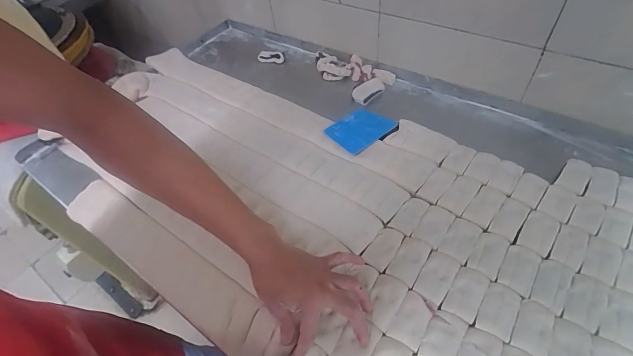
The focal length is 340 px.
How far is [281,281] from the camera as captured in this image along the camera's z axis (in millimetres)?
375

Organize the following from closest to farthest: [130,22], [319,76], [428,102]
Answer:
[428,102]
[319,76]
[130,22]

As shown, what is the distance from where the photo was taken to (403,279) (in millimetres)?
447

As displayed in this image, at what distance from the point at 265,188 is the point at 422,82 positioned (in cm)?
40.0

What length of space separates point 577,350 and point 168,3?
127.5 centimetres

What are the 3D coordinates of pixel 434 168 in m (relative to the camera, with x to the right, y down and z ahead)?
(0.195, -0.015, 0.558)

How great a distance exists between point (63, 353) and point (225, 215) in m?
0.247

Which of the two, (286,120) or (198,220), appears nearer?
(198,220)

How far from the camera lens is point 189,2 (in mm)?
1014

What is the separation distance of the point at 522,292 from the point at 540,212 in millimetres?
133

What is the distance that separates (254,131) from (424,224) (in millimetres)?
361

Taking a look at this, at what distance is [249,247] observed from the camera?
0.377m

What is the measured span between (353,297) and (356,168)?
0.238 m

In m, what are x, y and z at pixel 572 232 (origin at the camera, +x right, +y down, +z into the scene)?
(0.353, 0.075, 0.467)

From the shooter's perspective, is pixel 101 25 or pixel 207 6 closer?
pixel 207 6

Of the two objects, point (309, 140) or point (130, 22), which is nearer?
point (309, 140)

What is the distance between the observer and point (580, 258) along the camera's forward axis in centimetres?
44.1

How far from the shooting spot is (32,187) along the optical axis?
79.2 centimetres

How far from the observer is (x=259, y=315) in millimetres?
439

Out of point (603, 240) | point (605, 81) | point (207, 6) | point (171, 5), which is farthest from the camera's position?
point (171, 5)

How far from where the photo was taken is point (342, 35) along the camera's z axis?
0.757 m

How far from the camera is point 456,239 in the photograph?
0.474 metres

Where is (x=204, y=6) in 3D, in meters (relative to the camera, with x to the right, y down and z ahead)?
(-0.324, -0.496, 0.982)
